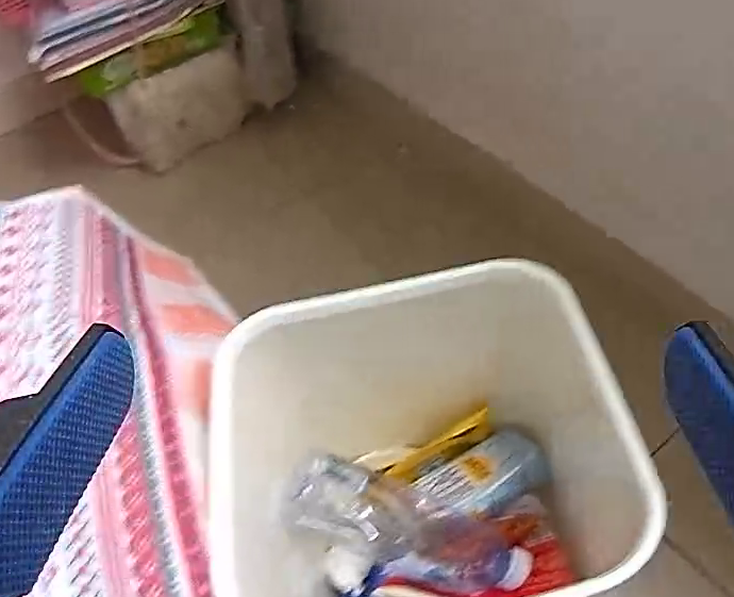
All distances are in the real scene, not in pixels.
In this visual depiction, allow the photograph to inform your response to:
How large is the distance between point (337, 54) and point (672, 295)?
0.665 metres

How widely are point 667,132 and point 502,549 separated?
36.4 centimetres

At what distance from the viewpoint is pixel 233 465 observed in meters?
0.359

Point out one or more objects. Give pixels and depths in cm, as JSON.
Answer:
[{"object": "pale tiled floor", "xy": [510, 200], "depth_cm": 78.0}, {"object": "trash", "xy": [435, 519], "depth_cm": 45.0}, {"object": "white square plastic bin", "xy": [435, 307], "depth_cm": 42.4}]

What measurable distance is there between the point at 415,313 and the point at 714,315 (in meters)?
0.324

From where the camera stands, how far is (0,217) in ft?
1.790

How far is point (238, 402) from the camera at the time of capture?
0.394 meters

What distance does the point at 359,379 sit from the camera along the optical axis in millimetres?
458

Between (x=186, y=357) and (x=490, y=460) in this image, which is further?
(x=490, y=460)

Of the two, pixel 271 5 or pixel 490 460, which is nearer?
pixel 490 460

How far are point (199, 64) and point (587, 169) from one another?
0.624 meters

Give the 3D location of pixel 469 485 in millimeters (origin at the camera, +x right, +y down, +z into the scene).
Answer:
(75, 145, 484)

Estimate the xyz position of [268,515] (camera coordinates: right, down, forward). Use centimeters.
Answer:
(-6.2, 14.0, 40.0)

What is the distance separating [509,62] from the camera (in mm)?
649

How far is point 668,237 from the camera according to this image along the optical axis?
57.4 cm

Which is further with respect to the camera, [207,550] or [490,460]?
[490,460]

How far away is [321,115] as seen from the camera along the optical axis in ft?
3.411

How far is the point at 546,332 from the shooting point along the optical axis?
0.408 metres
